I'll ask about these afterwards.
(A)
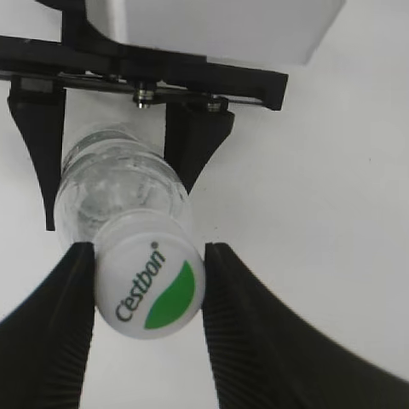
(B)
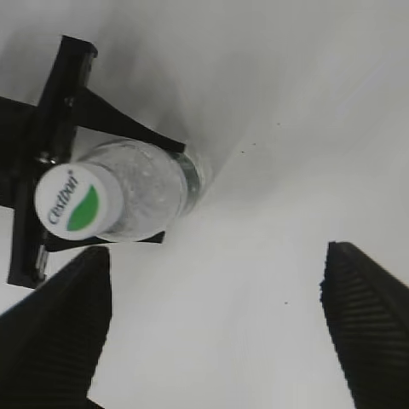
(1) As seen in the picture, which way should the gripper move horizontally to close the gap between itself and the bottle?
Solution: Left
